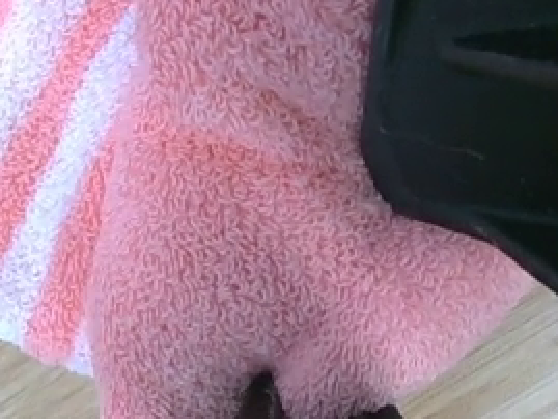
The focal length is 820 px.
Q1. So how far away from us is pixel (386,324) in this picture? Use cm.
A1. 11.9 centimetres

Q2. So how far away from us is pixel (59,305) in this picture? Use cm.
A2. 14.2 centimetres

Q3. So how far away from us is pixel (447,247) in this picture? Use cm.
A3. 11.8 centimetres

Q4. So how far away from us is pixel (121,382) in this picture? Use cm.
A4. 13.2 centimetres

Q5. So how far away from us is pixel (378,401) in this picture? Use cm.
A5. 12.3 centimetres

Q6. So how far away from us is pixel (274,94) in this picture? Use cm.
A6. 11.7 centimetres

